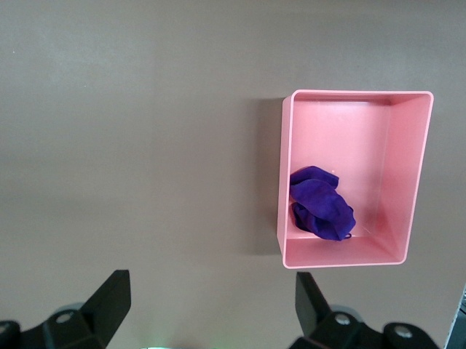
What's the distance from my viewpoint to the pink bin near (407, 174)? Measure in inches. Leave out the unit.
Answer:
20.5
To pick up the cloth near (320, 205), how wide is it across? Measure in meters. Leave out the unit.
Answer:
0.105
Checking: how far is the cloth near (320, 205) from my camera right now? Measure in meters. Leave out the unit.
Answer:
0.551
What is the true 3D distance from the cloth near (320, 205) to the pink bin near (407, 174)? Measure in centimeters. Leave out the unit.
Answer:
16.8
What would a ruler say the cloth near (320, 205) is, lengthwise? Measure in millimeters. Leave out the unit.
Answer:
148
